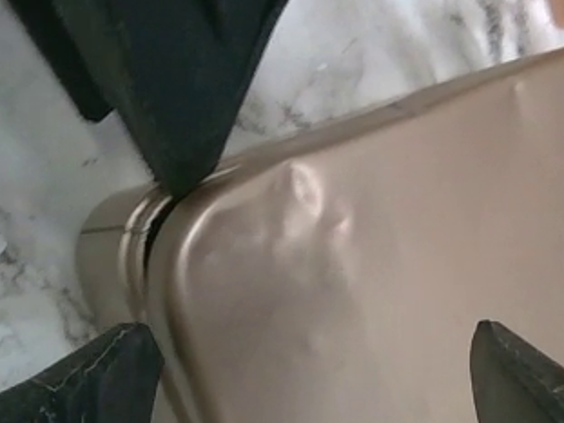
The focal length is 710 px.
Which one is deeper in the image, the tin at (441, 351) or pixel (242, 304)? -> the tin at (441, 351)
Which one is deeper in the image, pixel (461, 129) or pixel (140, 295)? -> pixel (461, 129)
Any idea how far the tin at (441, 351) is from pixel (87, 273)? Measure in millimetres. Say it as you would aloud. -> ninety-eight millimetres
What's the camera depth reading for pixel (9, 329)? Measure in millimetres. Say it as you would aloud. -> two hundred two millimetres
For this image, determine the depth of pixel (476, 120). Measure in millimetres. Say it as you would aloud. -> one hundred ninety-one millimetres
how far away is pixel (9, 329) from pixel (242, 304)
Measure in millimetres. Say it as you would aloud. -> eighty-three millimetres
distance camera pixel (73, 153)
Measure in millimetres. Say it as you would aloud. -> two hundred twelve millimetres
